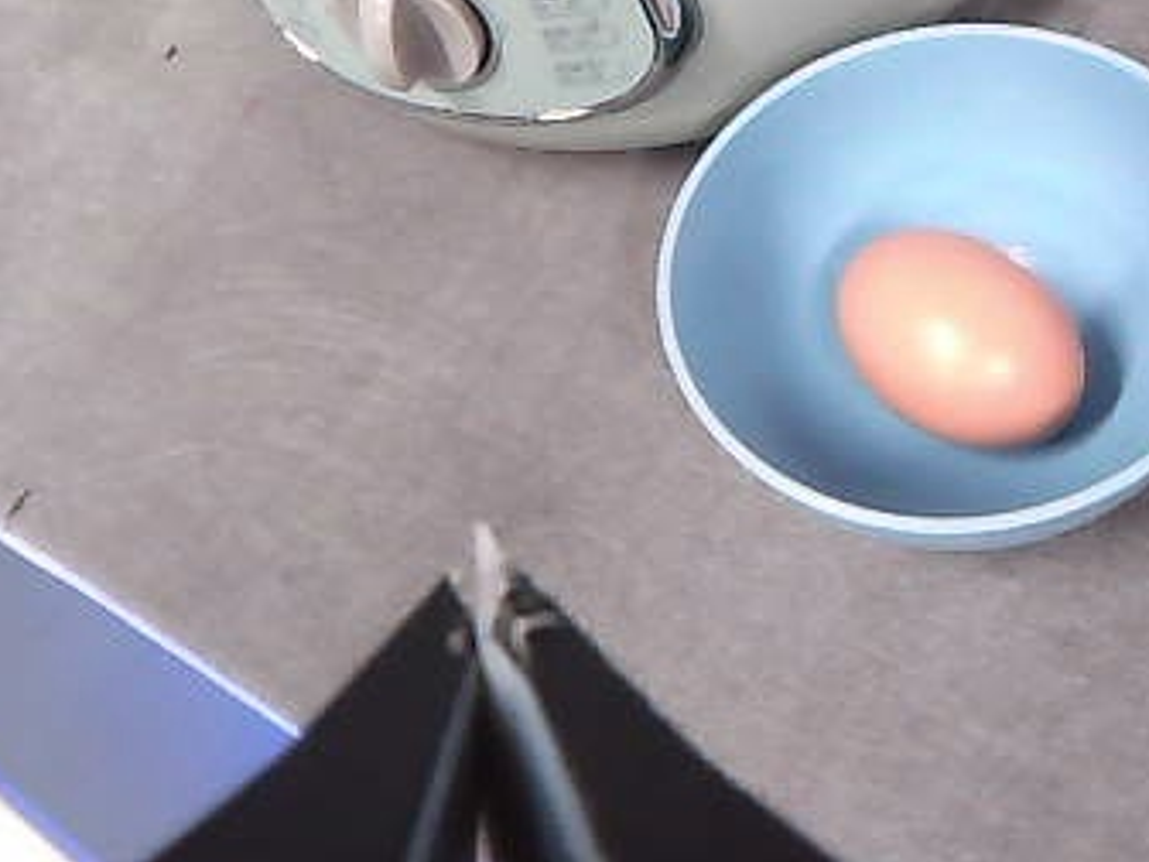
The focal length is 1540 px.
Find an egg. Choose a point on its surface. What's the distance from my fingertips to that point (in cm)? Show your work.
Where the fingertips would meet: at (487, 611), depth ≈ 13.4 cm
Egg: at (959, 333), depth ≈ 33.1 cm
Ahead = object depth - fingertip depth = 33.1 - 13.4 = 19.7 cm
Right of the fingertips ≈ 10.1 cm
Down from the fingertips ≈ -2.2 cm
Total distance = √(ahead² + right² + down²) = √(19.7² + 10.1² + (-2.2)²) = 22.2 cm
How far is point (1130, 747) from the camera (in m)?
0.316
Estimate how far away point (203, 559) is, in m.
0.407
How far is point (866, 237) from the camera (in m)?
0.373
